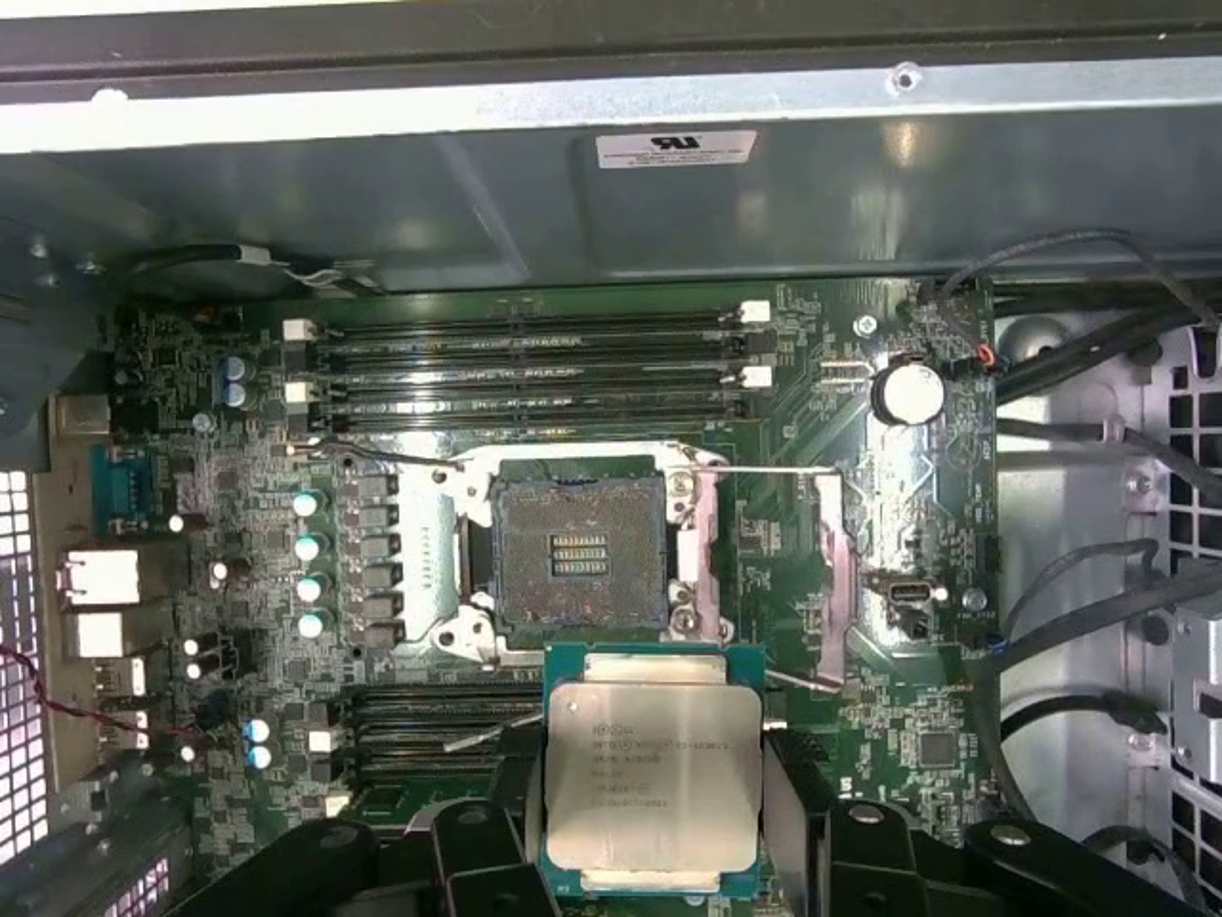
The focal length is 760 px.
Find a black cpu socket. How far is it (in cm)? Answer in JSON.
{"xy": [579, 549], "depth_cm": 25.6}
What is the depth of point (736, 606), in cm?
26.1
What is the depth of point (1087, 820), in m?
0.273
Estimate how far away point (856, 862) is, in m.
0.093
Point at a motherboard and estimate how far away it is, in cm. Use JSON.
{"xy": [422, 491], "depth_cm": 26.1}
